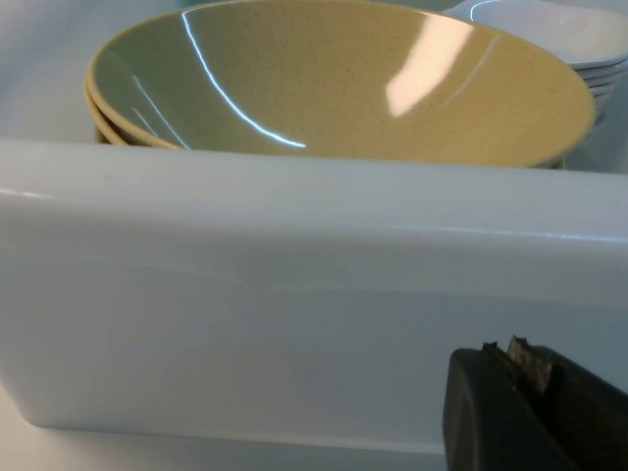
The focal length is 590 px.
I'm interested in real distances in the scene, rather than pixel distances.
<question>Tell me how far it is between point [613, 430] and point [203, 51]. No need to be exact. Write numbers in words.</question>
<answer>Twenty-nine centimetres.</answer>
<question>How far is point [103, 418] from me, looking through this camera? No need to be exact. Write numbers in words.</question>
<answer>Twenty-four centimetres.</answer>
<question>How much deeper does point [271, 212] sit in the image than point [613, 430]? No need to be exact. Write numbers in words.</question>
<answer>Four centimetres.</answer>
